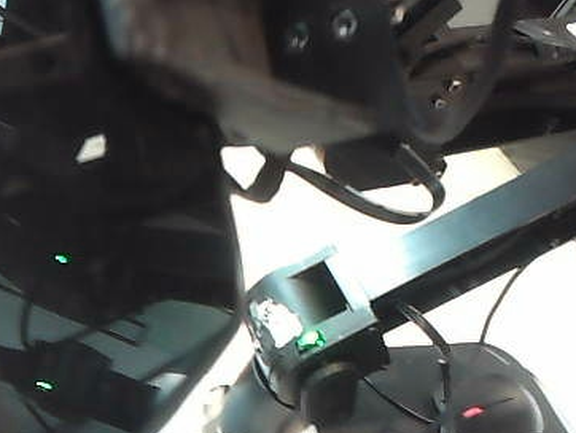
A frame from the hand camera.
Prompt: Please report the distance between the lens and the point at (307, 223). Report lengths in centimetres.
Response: 72.6 centimetres

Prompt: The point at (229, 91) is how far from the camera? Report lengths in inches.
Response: 4.7 inches

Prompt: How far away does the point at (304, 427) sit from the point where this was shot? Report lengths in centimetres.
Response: 45.1 centimetres

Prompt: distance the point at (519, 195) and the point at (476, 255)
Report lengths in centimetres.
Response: 3.9 centimetres

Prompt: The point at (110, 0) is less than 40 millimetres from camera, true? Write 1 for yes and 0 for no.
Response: 0

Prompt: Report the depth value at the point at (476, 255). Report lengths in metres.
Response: 0.388 metres

